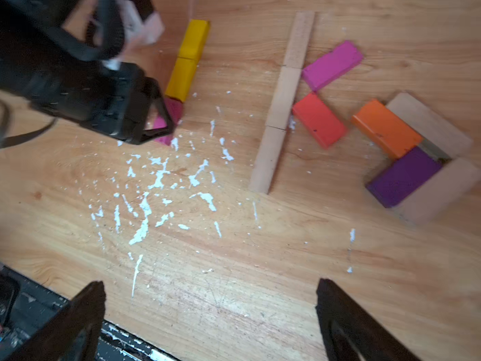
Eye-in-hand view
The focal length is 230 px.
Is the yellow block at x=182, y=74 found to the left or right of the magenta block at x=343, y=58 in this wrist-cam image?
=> left
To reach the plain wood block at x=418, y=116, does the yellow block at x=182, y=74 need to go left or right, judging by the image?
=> right
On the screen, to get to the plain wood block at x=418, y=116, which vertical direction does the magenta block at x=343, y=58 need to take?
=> down
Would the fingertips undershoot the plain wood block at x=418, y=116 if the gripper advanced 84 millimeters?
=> yes
